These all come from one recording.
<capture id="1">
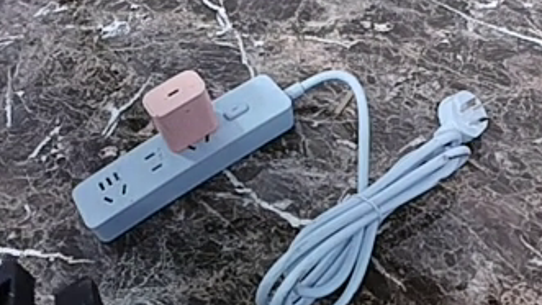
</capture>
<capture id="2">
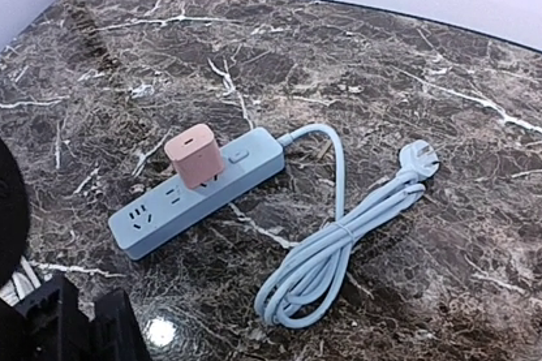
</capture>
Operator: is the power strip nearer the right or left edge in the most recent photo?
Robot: left
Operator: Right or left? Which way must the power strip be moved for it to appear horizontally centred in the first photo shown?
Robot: right
